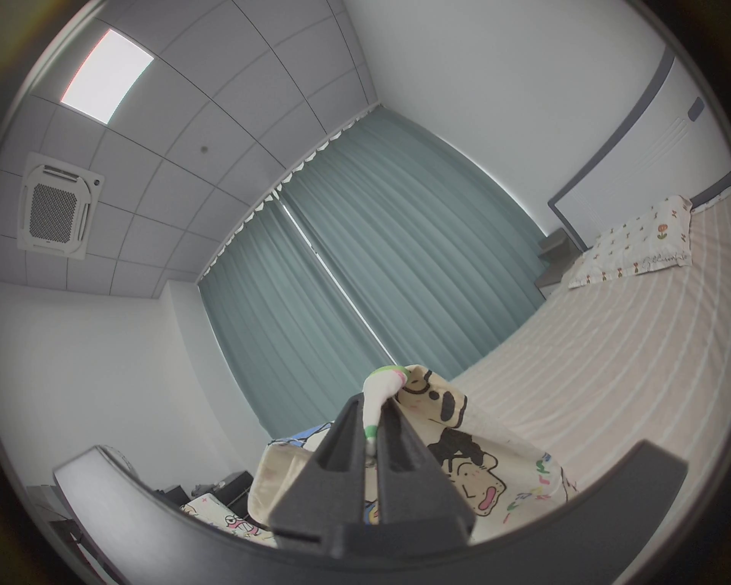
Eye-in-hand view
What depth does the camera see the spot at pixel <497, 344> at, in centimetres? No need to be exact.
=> Its depth is about 130 centimetres.
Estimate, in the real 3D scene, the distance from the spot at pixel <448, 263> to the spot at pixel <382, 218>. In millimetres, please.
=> approx 672 millimetres
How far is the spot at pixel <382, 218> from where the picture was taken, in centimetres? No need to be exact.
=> Depth: 162 centimetres.
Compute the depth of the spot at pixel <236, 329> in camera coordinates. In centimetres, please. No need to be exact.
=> Maybe 198 centimetres.
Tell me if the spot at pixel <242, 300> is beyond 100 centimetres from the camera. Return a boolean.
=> True
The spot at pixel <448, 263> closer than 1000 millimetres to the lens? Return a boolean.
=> False
